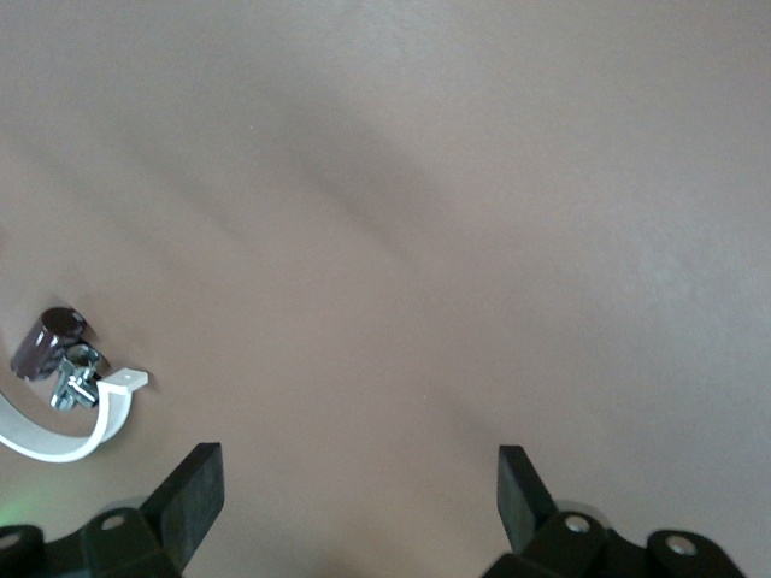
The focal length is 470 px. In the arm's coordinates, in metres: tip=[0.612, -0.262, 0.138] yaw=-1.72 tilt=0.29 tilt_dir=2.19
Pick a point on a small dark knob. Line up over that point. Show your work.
Small dark knob: at (47, 336)
Going straight down, the gripper lands at: (419, 329)
Offset right in the picture ≈ -0.271 m
Offset up in the picture ≈ -0.014 m
Picture right, in the arm's axes = (cos(yaw), sin(yaw)) = (cos(-1.72), sin(-1.72)) = (-0.149, -0.989)
Picture up, in the arm's axes = (-sin(yaw), cos(yaw)) = (0.989, -0.149)
Move = offset right × picture right + offset up × picture up = -0.271 × (-0.149, -0.989) + (-0.014) × (0.989, -0.149) = (0.027, 0.270) m
Goal = tip + move = (0.612, -0.262) + (0.027, 0.270) = (0.639, 0.008) m
Length of the move = √(0.027² + 0.270²) = 0.271 m
Lined up before moving (within 0.02 m)? 0.271 ≥ 0.02, so no
